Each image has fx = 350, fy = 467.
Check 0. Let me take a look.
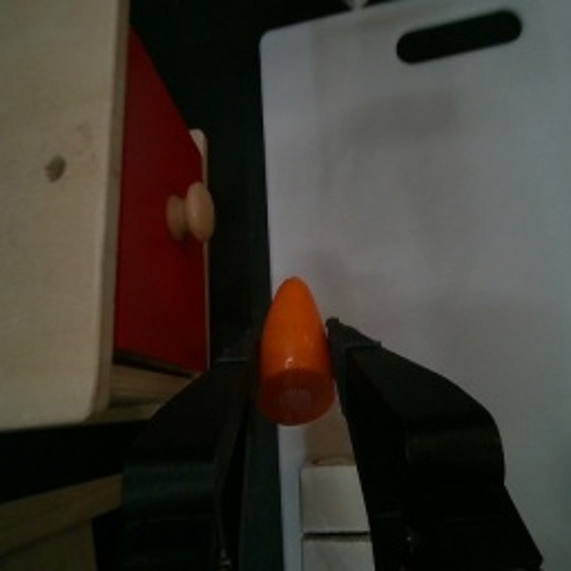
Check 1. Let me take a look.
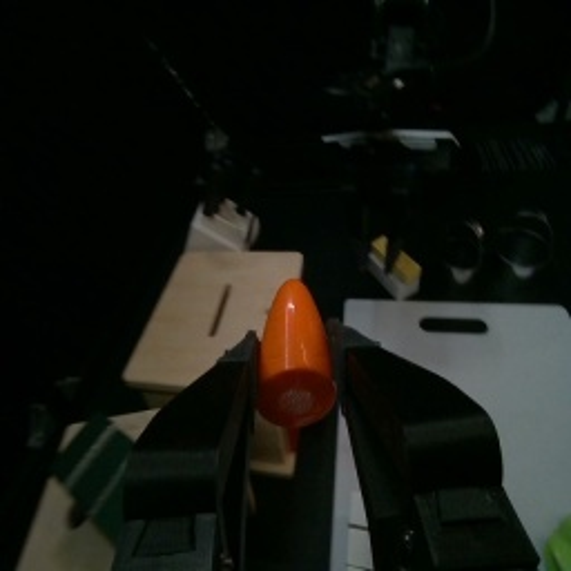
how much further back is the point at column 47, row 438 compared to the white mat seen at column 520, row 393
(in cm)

7.3 cm.

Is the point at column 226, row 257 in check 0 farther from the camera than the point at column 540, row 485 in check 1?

No.

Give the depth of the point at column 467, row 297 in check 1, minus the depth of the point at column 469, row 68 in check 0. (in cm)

17.4 cm.

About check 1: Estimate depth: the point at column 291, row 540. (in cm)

32.0 cm.

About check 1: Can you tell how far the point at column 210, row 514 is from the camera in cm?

7.0 cm.

